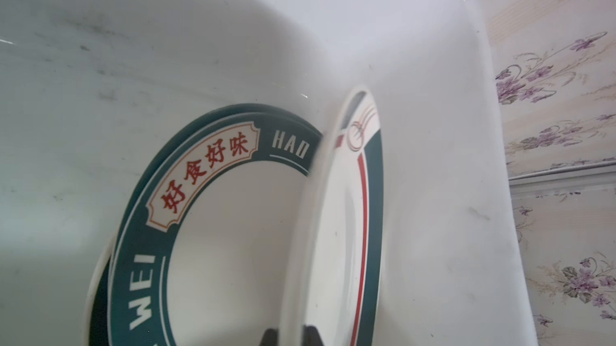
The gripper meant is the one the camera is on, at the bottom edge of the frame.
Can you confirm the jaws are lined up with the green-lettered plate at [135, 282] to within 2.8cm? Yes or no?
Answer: No.
